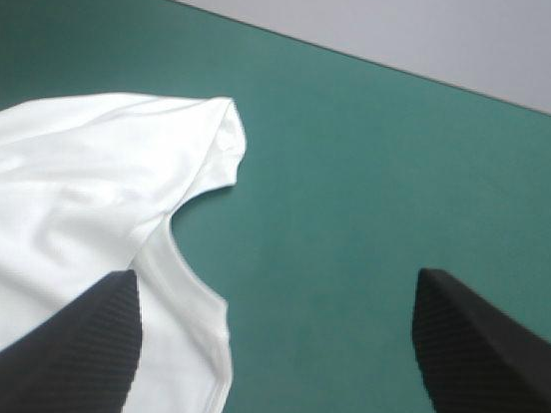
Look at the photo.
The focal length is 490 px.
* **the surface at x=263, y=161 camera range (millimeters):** 406
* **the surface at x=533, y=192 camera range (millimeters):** 465
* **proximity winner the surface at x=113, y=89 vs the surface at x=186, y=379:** surface at x=186, y=379
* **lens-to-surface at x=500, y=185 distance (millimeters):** 458
